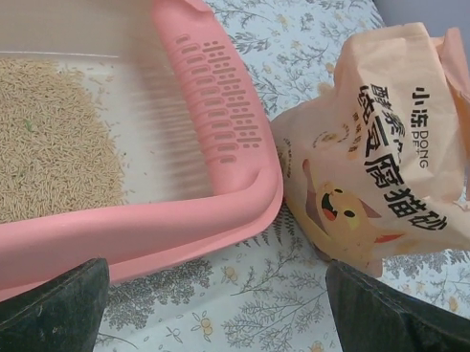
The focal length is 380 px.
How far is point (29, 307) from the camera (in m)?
0.095
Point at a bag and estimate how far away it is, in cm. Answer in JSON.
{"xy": [378, 153], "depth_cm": 29.3}
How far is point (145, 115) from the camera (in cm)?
41.6
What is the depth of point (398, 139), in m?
0.292
